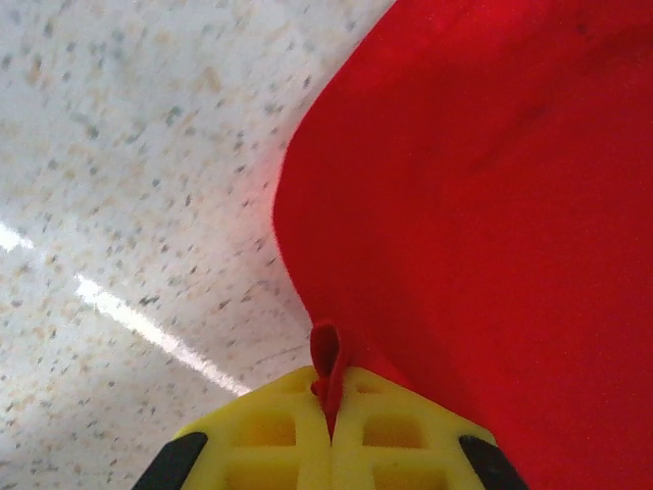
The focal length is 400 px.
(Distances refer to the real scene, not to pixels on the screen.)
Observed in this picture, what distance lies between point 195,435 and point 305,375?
0.092 feet

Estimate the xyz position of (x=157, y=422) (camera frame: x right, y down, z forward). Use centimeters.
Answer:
(-6.8, 7.1, 15.8)

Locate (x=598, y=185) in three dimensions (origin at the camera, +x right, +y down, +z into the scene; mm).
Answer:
(112, -24, 162)

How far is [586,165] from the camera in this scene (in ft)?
0.524

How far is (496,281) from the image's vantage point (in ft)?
0.554

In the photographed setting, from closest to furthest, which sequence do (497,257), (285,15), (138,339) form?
(285,15) < (138,339) < (497,257)

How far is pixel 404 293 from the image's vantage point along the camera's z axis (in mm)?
160

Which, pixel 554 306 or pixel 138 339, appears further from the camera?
pixel 554 306

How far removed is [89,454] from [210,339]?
6.6 centimetres

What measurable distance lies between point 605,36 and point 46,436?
25.9cm

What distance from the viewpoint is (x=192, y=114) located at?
0.124m

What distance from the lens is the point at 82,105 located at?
11.4 centimetres

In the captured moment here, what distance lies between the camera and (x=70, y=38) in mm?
108

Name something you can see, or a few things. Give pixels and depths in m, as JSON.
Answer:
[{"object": "red t-shirt", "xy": [490, 204], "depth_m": 0.159}]

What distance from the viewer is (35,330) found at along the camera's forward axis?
130mm

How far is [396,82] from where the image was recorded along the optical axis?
136mm

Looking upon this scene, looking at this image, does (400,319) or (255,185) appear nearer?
(255,185)
